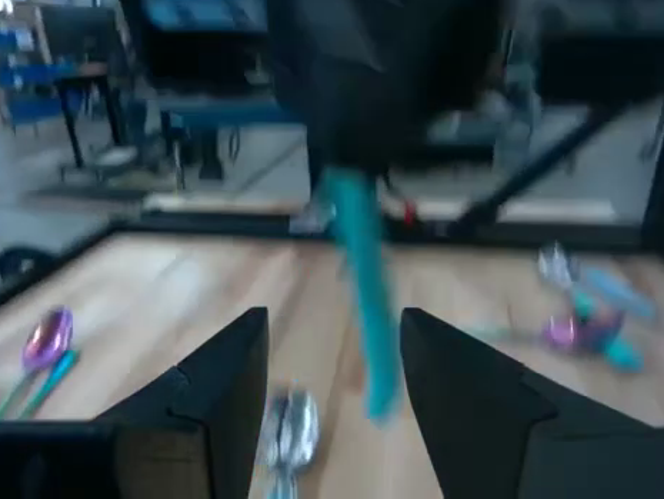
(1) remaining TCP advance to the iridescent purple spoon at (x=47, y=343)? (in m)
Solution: about 0.271 meters
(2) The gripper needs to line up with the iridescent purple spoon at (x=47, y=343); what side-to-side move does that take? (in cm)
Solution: 23.8 centimeters to the left
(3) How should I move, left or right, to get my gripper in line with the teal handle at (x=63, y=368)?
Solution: left
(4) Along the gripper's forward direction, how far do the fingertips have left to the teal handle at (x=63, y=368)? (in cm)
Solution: about 25.5 centimeters
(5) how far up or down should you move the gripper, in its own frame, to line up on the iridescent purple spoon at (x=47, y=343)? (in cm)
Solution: 17.4 centimeters down
